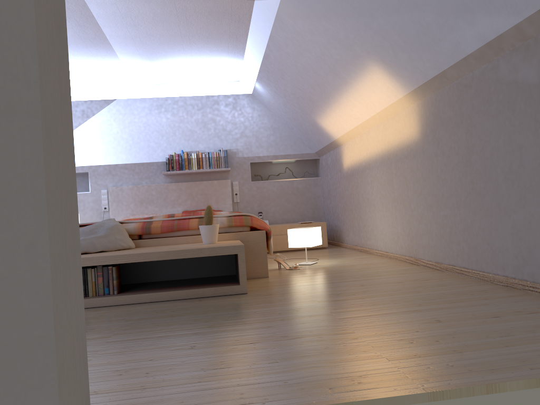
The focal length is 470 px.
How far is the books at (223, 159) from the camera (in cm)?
647.6
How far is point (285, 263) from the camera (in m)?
3.962
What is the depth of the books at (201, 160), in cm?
643.5
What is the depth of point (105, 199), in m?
6.357
